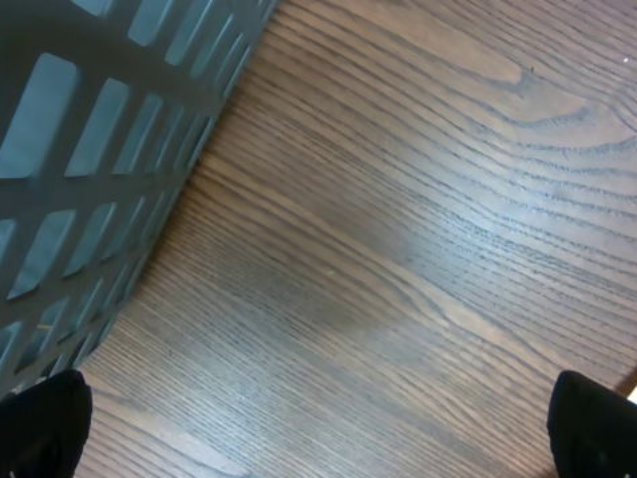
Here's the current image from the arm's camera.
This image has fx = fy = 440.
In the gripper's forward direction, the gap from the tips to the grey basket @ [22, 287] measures 3 cm.
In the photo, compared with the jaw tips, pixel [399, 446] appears lower.
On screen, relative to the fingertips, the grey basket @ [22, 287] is higher.
